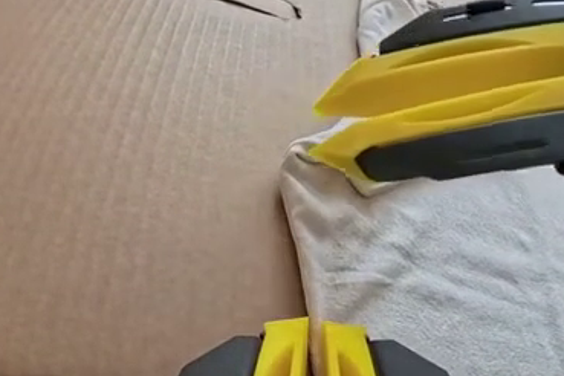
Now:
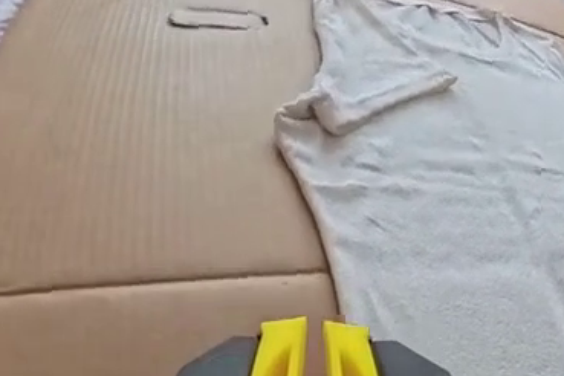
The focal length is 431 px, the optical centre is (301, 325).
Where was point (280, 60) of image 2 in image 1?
[306, 67]
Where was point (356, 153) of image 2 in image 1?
[384, 227]
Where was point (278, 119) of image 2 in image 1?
[288, 155]
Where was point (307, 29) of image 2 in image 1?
[348, 37]
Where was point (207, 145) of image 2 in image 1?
[176, 170]
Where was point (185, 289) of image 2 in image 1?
out of view
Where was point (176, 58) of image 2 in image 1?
[168, 30]
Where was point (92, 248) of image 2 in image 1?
out of view
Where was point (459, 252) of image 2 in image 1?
out of view
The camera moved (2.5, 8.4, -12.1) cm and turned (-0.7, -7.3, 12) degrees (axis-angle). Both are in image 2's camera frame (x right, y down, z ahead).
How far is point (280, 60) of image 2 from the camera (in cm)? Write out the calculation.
Match in image 1: (306, 67)
Lens distortion: too large to triangulate
Estimated depth ≈ 46.1 cm
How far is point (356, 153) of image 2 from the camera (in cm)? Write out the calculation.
Match in image 1: (384, 227)
Lens distortion: too large to triangulate
Estimated depth ≈ 41.0 cm
